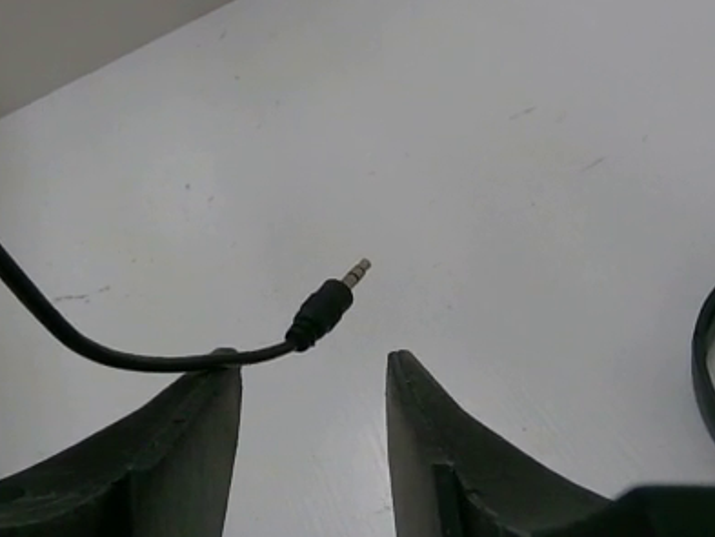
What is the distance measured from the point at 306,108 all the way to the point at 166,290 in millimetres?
170

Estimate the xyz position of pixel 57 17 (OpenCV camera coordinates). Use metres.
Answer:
(-0.249, -0.208, 0.583)

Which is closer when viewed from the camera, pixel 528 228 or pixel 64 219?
pixel 528 228

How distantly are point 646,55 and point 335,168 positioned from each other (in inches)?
8.25

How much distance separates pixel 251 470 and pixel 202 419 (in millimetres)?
248

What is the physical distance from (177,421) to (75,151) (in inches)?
20.08

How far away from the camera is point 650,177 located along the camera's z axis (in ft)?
1.292

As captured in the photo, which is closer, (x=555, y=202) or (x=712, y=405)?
(x=712, y=405)

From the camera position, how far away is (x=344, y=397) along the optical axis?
14.04 inches

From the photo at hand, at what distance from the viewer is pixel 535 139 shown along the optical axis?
0.434 m

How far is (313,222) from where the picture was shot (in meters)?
0.440

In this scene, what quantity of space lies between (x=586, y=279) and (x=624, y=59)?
177mm

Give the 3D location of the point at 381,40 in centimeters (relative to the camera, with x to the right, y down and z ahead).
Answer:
(1.8, -17.2, 54.1)

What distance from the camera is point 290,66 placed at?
552mm

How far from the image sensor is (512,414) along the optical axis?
0.329 meters

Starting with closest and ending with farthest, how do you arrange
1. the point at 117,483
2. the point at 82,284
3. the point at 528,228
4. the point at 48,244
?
the point at 117,483 < the point at 528,228 < the point at 82,284 < the point at 48,244

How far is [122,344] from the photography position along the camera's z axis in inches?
16.42

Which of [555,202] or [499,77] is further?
[499,77]

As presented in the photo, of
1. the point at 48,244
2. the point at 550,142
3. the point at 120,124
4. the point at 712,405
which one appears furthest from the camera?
the point at 120,124

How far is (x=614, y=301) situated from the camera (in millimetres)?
351

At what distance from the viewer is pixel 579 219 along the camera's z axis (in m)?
0.388

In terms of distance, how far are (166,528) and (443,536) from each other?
0.124 feet

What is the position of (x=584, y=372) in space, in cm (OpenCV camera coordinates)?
(10.5, 4.8, 33.2)
